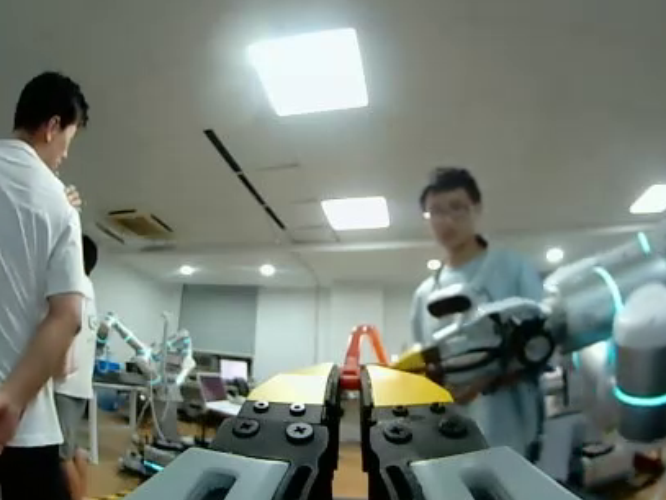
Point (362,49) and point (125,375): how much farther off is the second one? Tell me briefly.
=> Point (125,375) is farther from the camera than point (362,49) by 1.01 m.
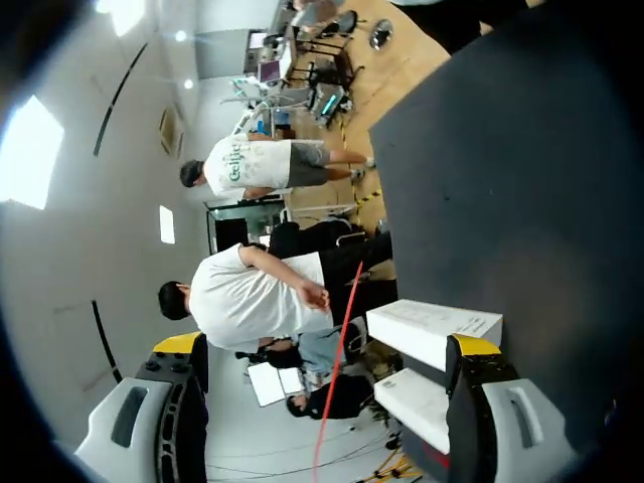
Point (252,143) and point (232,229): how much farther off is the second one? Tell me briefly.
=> Point (232,229) is farther from the camera than point (252,143) by 0.72 m.
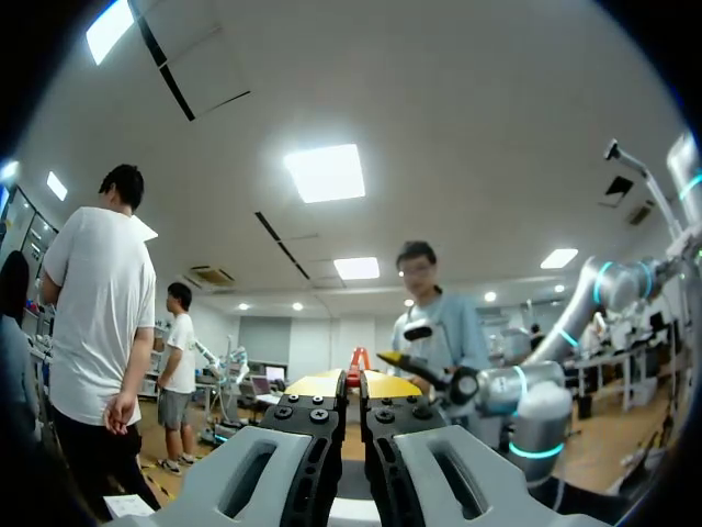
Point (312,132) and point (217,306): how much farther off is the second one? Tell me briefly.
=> Point (217,306) is farther from the camera than point (312,132) by 3.42 m.
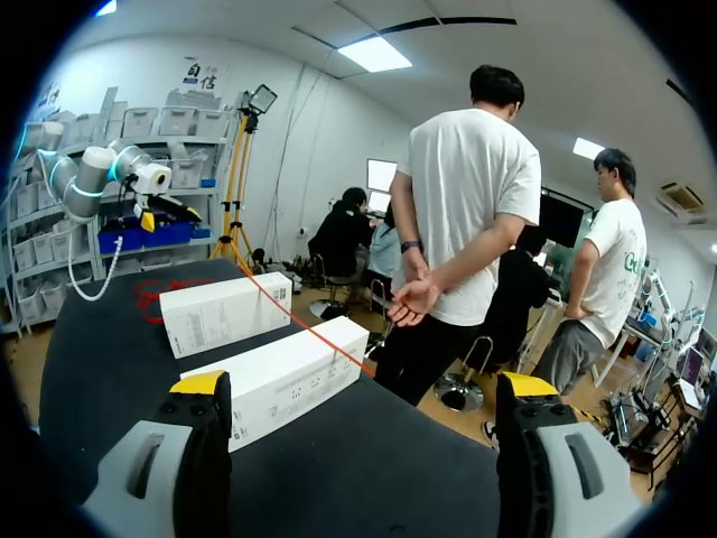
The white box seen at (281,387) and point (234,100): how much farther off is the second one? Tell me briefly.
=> Point (234,100) is farther from the camera than the white box seen at (281,387) by 1.39 m.
